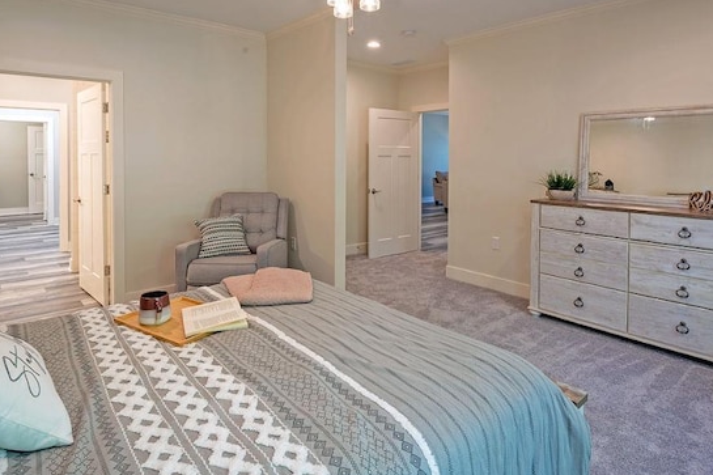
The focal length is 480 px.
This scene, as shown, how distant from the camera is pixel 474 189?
5005mm

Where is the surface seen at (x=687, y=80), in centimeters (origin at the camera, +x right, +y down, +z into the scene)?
(237, -112, 339)

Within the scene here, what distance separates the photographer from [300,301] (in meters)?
2.15

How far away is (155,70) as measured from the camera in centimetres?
430

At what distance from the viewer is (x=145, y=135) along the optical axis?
14.1ft

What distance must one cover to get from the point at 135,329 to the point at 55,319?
387 millimetres

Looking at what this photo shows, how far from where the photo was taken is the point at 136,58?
4191mm

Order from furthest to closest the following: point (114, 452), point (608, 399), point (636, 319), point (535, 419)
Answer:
point (636, 319) → point (608, 399) → point (535, 419) → point (114, 452)

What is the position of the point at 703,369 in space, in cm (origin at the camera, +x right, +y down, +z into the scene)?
(217, 82, 301)

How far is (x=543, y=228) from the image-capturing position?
3.89m

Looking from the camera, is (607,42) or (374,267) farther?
(374,267)

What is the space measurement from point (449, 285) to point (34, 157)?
10195mm

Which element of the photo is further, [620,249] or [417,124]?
[417,124]

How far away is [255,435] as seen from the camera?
1144 millimetres

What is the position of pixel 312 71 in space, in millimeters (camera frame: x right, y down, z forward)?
(-397, -1487, 4295)

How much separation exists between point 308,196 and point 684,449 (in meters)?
3.30

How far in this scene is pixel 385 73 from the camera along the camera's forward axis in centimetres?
654

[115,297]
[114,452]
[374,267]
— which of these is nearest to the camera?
[114,452]

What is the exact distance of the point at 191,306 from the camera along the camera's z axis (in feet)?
6.80

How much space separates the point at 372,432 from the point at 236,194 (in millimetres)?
3761

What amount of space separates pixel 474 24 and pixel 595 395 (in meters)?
3.33

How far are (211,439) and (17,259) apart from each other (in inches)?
258

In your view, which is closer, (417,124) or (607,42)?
(607,42)
